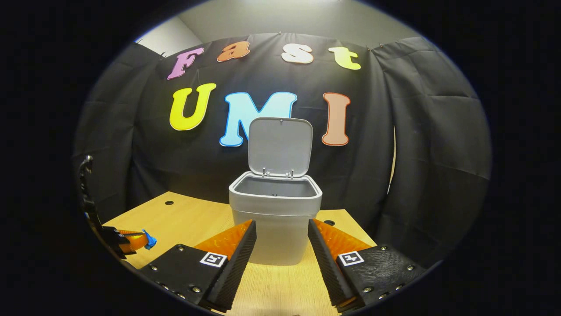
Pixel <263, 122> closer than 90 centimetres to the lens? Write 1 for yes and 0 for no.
1
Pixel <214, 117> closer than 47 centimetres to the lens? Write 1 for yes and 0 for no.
0
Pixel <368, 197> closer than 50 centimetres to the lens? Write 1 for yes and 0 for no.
0
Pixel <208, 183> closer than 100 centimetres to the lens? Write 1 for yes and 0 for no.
1
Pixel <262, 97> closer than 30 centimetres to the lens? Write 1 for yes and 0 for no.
0
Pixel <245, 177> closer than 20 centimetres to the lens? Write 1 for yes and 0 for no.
0
